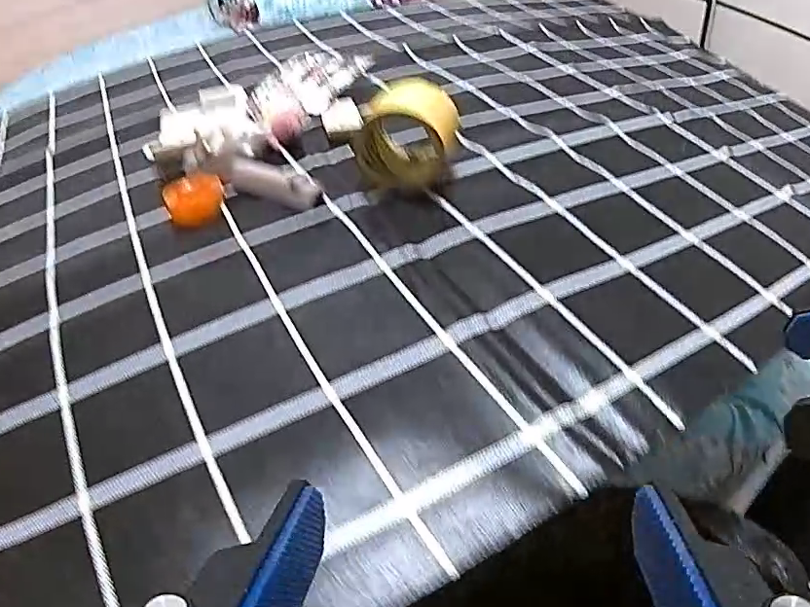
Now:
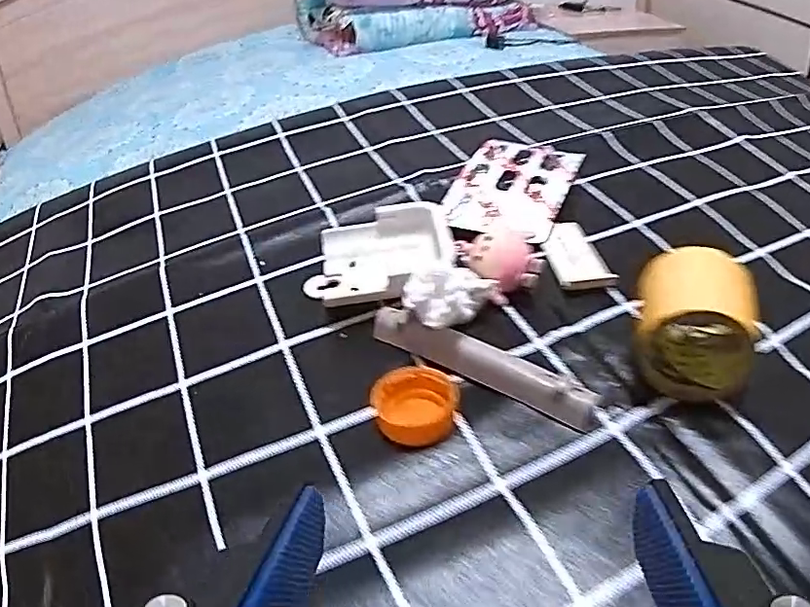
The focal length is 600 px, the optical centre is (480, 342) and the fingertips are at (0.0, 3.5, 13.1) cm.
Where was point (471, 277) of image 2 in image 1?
[254, 127]
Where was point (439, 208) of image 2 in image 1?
[244, 94]
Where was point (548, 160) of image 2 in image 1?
[345, 62]
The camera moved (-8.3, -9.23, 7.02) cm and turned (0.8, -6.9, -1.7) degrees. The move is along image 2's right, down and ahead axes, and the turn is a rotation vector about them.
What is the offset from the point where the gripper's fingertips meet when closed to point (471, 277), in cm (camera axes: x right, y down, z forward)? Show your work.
In image 1: (254, 127)
Lens distortion: too large to triangulate
Depth ≈ 25.2 cm
Right of the camera = (x − centre x) × depth ÷ focal length = (471 − 480) × 25.2 ÷ 600 = -0.4 cm
Down from the camera = (y − centre y) × depth ÷ focal length = (277 − 342) × 25.2 ÷ 600 = -2.7 cm
Offset = (right, down, depth) − fingertips = (-0.4, -2.7, 25.2) − (0.0, 3.5, 13.1) = (-0.4, -6.2, 12.1) cm
Between the fingers? no
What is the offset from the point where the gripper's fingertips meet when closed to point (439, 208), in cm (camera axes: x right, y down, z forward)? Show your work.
In image 1: (244, 94)
Lens distortion: too large to triangulate
Depth ≈ 28.0 cm
Right of the camera = (x − centre x) × depth ÷ focal length = (439 − 480) × 28.0 ÷ 600 = -1.9 cm
Down from the camera = (y − centre y) × depth ÷ focal length = (208 − 342) × 28.0 ÷ 600 = -6.3 cm
Offset = (right, down, depth) − fingertips = (-1.9, -6.3, 28.0) − (0.0, 3.5, 13.1) = (-1.9, -9.8, 14.9) cm
Between the fingers? no
